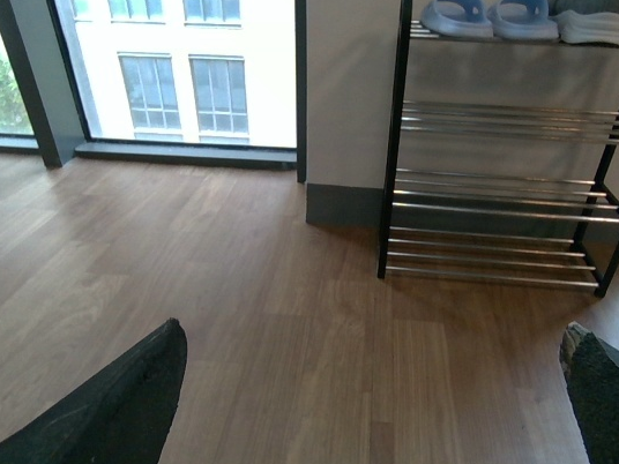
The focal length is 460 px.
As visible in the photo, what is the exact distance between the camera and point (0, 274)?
1.06 metres

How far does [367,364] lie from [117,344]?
0.46 metres

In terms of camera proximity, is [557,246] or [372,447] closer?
[372,447]

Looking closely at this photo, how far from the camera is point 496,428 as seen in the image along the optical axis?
0.69 meters

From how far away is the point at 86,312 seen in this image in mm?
940

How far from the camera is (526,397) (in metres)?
0.73

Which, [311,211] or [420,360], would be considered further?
[311,211]

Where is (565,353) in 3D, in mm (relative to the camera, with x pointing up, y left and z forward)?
(-26, -55, 96)

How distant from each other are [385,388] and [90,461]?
74.5 centimetres

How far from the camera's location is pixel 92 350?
847mm

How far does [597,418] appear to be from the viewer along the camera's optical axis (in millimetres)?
83

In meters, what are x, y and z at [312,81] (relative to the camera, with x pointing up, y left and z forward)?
(0.343, -0.007, 1.052)

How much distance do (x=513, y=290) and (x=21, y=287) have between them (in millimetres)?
1061

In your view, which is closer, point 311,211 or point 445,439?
point 445,439

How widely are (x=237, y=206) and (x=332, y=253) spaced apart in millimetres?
365

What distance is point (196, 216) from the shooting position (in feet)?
4.20

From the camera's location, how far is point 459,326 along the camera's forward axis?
0.88 meters

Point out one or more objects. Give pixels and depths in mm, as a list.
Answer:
- slides [456,12]: 800 mm
